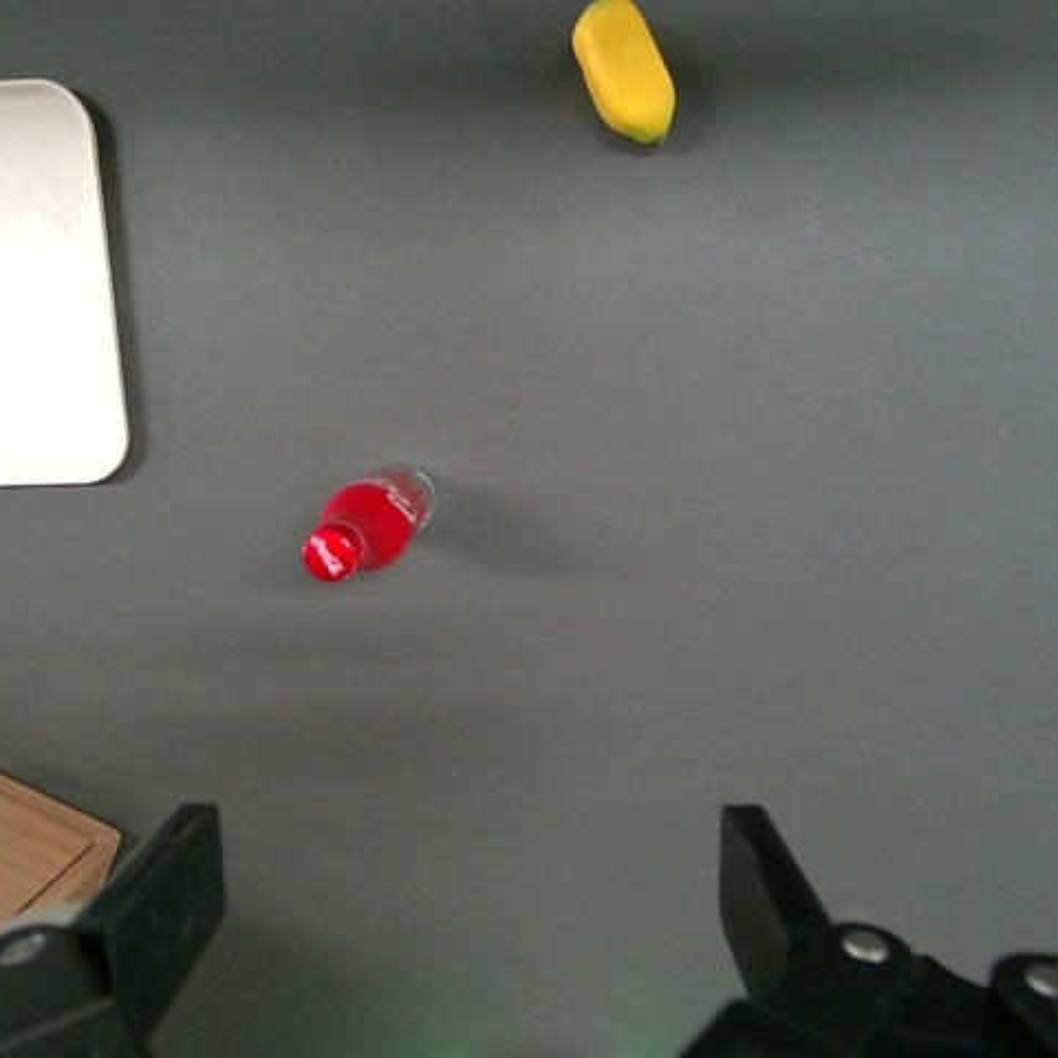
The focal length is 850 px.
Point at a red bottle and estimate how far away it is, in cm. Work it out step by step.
Location: (375, 516)
Opposite edges: (337, 493), (398, 553)
Apparent span = sqrt((398 - 337)^2 + (553 - 493)^2) = 86 px
True span: about 5.0 cm
Distance from the camera = focal length * true span / apparent span = 850 * 5.0 / 86 = 49.4 cm
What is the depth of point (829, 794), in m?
0.64
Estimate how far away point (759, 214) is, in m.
0.56
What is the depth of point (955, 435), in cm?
58.4
